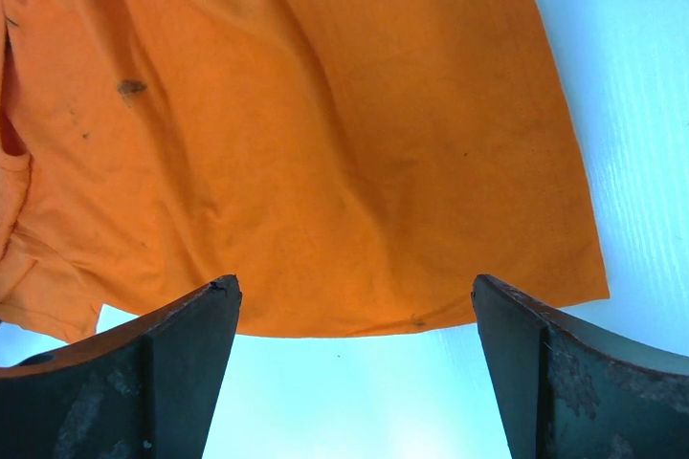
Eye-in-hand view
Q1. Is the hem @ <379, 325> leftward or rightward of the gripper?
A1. Right, no doubt.

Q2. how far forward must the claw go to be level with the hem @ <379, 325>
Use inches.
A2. 1.8 in.

